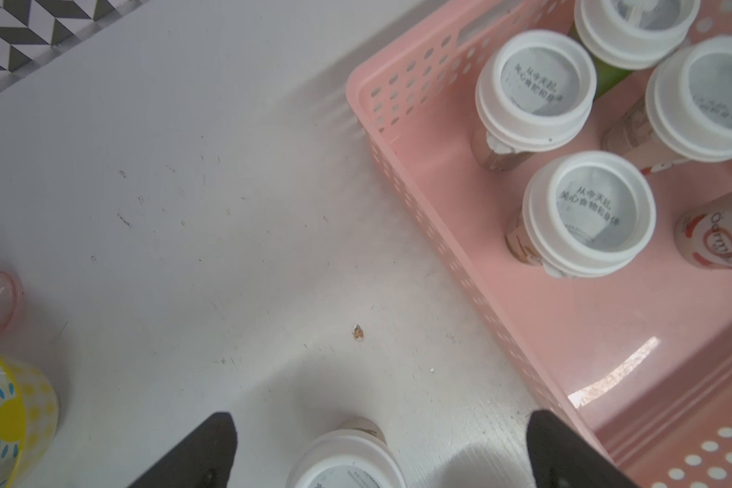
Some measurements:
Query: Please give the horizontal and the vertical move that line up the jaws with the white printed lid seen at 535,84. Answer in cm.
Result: 11.5 cm to the right / 8.4 cm up
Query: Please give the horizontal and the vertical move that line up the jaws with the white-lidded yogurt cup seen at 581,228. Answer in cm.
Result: 13.2 cm to the right / 1.2 cm up
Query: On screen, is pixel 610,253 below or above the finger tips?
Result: above
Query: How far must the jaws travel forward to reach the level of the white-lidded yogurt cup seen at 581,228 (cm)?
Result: 10.5 cm
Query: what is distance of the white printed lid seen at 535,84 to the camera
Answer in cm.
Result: 20.2 cm
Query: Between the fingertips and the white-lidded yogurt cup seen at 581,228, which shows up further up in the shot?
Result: the white-lidded yogurt cup seen at 581,228
